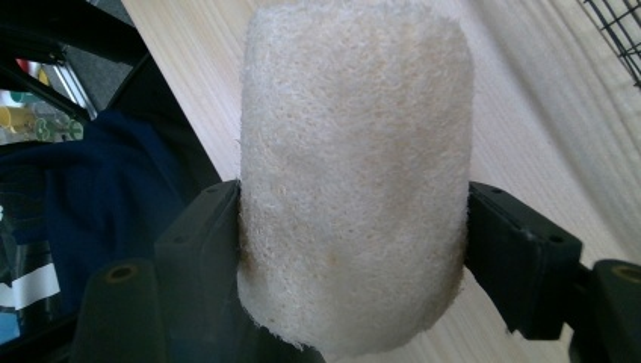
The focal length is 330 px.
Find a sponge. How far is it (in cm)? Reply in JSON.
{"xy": [356, 174], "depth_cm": 6.9}
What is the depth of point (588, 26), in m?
0.14
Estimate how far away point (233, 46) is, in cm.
20.8
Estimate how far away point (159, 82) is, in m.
0.41
